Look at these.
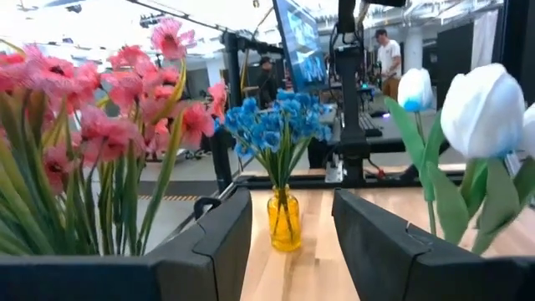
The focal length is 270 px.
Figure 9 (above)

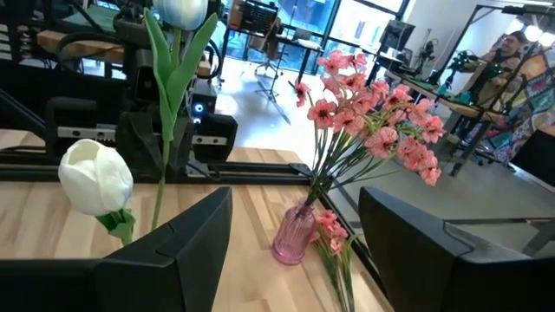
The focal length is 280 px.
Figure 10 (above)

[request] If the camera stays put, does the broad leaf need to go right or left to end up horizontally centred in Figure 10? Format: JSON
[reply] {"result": "right"}
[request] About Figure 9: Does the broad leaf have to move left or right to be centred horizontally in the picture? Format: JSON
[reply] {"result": "left"}
